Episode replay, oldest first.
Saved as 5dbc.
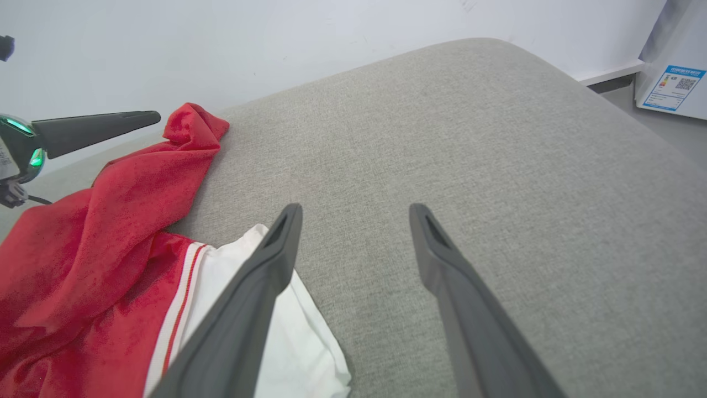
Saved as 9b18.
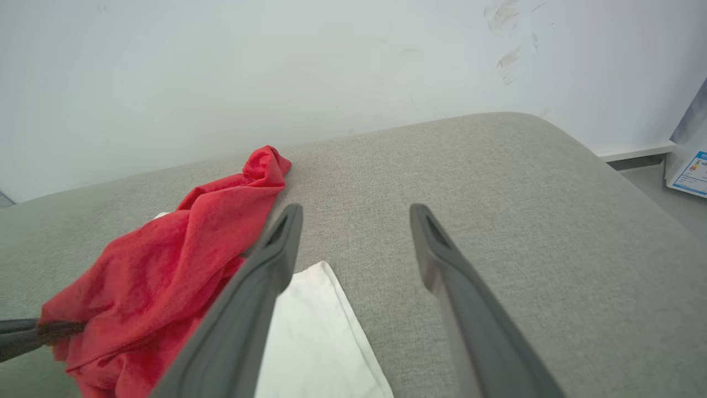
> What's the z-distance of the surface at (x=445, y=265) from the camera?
I'd say 8.0 centimeters.
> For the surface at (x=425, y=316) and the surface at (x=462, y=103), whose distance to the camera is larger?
The surface at (x=462, y=103) is deeper.
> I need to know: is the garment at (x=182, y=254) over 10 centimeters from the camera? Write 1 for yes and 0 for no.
1
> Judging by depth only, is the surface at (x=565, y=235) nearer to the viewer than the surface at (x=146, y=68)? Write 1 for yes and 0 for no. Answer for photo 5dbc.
1
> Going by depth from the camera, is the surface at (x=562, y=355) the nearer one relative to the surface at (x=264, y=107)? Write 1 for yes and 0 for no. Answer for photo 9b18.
1
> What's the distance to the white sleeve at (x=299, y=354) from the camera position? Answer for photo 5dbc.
Its depth is about 15.3 centimeters.
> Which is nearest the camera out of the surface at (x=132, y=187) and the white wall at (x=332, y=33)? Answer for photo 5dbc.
The surface at (x=132, y=187) is closer.
